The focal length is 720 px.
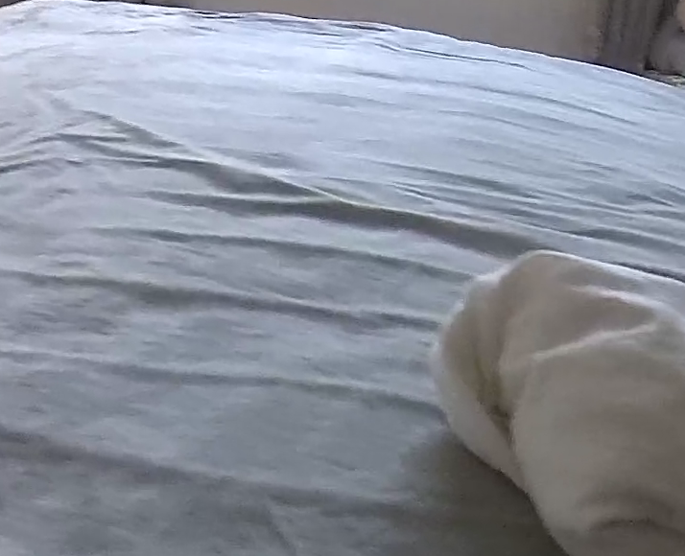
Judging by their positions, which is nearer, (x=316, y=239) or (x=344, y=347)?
(x=344, y=347)

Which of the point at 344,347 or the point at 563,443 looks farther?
the point at 344,347

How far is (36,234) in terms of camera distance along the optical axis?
1.228ft

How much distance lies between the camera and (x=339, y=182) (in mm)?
480

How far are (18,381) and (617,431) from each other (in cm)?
21.0

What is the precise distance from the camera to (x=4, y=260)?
343 mm

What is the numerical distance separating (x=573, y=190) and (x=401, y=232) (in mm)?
201

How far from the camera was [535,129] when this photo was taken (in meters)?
0.721

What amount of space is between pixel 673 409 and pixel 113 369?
0.653 feet

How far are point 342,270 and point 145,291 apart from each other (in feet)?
0.321

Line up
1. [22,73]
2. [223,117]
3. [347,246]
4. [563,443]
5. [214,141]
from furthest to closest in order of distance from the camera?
[22,73] > [223,117] > [214,141] > [347,246] > [563,443]

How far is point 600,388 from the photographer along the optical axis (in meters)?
0.194

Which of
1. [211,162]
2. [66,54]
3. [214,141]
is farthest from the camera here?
[66,54]

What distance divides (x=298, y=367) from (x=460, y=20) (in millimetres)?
2303

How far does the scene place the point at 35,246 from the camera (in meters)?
0.362

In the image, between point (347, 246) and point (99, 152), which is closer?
point (347, 246)

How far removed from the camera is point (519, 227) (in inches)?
17.66

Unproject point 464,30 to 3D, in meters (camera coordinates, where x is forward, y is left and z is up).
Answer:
(2.347, -0.422, 0.866)

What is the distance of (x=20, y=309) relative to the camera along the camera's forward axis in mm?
302

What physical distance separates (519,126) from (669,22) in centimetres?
175.7

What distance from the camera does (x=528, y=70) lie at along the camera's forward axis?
1.104m

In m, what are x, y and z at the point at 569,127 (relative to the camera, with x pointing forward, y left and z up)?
(0.764, -0.250, 0.177)

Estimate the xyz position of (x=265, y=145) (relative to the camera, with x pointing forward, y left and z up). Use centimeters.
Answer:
(54.9, 5.7, 10.4)
